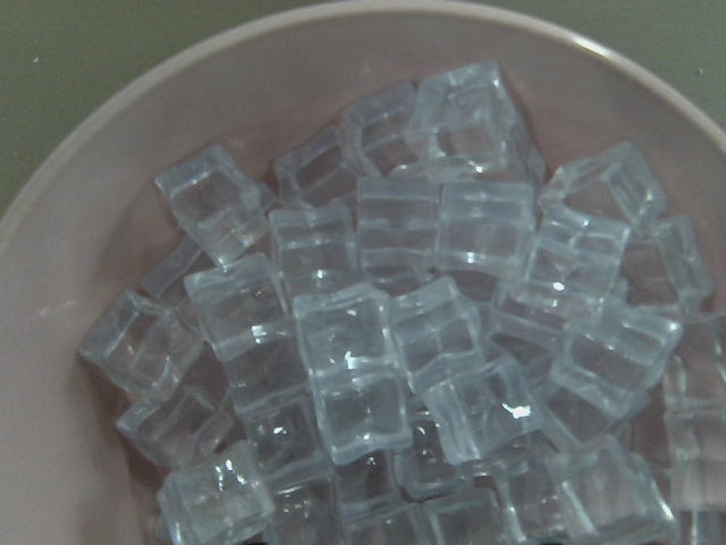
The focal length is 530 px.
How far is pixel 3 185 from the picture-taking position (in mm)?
209

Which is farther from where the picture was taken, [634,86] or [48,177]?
[634,86]

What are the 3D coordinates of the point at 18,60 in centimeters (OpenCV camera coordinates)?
(-14.1, -8.8, 21.5)

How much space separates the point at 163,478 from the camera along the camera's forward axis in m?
0.15

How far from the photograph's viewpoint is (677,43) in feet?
0.78

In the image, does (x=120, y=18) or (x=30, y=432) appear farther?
(x=120, y=18)

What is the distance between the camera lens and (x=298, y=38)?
0.12 metres

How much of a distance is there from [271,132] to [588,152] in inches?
3.66

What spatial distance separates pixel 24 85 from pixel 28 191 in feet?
0.46

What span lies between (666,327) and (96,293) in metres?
0.15

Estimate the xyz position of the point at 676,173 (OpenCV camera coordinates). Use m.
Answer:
(0.086, -0.028, 0.145)

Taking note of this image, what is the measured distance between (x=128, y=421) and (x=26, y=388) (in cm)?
3.0

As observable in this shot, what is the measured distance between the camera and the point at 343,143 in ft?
0.50

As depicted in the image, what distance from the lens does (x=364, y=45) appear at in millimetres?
134

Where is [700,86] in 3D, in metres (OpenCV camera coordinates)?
(0.152, -0.085, 0.237)

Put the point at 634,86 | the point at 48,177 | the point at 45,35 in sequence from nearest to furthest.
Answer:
the point at 48,177
the point at 634,86
the point at 45,35

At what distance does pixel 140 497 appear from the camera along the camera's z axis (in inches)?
6.02

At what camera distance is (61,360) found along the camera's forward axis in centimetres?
13.4

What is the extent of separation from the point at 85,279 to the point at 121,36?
0.442 feet

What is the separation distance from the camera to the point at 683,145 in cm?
14.0

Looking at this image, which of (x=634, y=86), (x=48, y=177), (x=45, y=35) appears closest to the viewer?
(x=48, y=177)

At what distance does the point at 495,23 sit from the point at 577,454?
0.11 metres

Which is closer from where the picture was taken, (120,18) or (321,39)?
(321,39)
